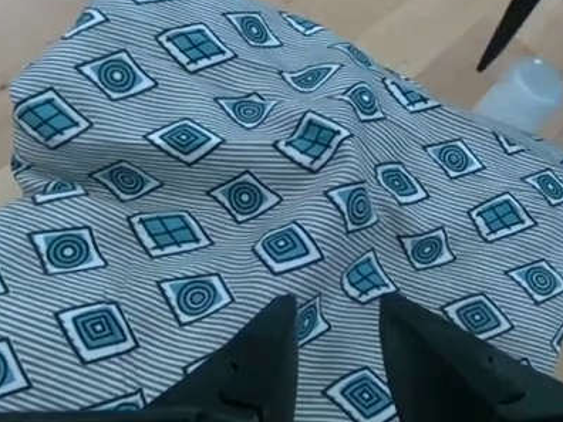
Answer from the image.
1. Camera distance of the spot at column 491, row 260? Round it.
About 6 inches.
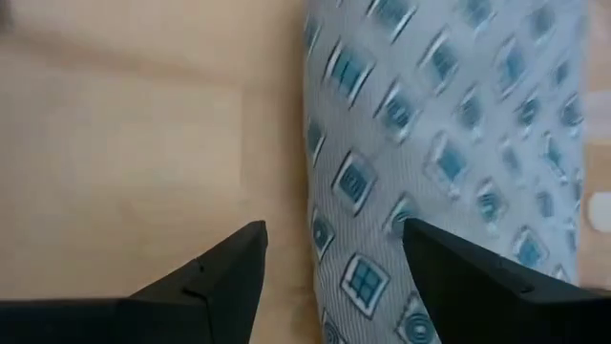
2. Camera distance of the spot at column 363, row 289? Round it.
About 5 inches.
